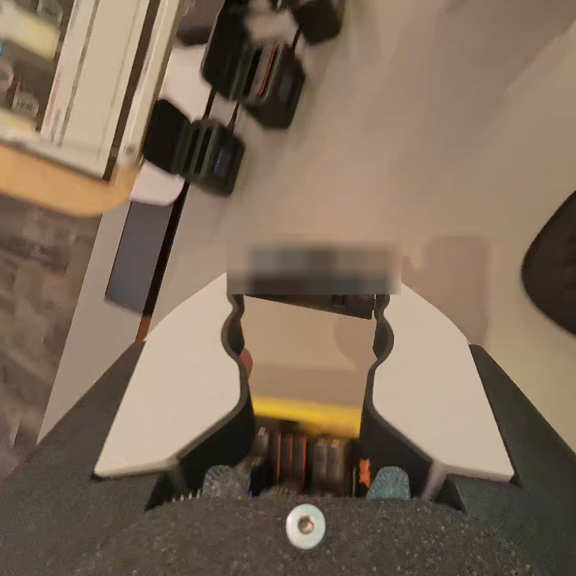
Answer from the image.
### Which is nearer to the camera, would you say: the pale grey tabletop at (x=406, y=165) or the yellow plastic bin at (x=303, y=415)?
yellow plastic bin

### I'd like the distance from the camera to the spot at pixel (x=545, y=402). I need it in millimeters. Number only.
226

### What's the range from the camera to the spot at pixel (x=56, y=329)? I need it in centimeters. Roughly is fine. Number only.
183

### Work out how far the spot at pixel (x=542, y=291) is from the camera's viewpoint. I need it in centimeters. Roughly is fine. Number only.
23

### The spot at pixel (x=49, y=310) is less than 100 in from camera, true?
yes

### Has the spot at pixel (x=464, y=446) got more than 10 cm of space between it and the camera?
no

